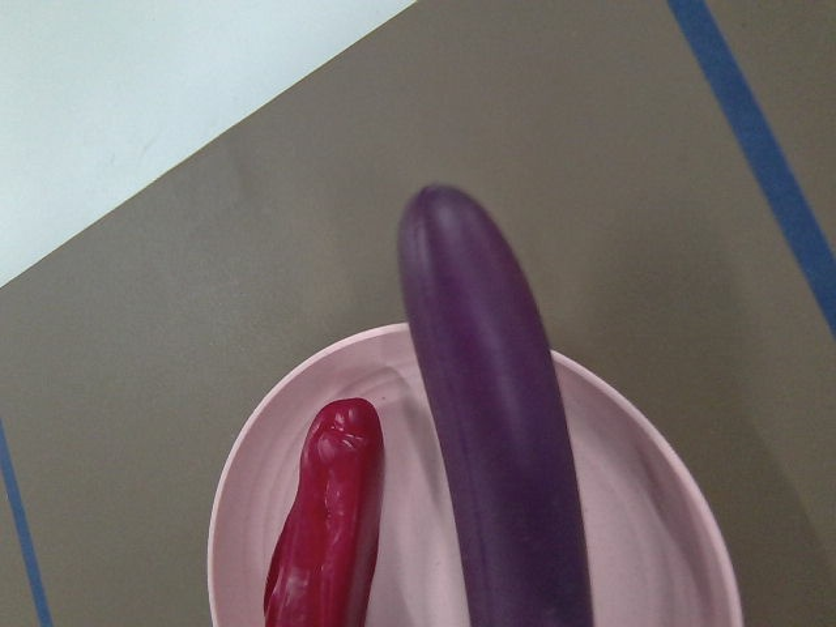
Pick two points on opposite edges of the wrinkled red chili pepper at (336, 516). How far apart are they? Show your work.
Actual span ~ 3.4 cm
Endpoints: (292, 508), (378, 525)
Apparent span = sqrt((378 - 292)**2 + (525 - 508)**2) = 88 px
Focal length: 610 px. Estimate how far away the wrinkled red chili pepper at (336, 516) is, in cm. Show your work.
Distance = focal length * actual span / apparent span = 610 * 3.4 / 88 = 23.6 cm
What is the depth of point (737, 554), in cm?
20.5
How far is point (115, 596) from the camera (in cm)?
31.8
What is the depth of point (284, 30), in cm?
40.1
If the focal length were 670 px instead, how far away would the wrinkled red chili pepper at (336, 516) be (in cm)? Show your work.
Distance = focal length * actual span / apparent span = 670 * 3.4 / 88 = 25.9 cm
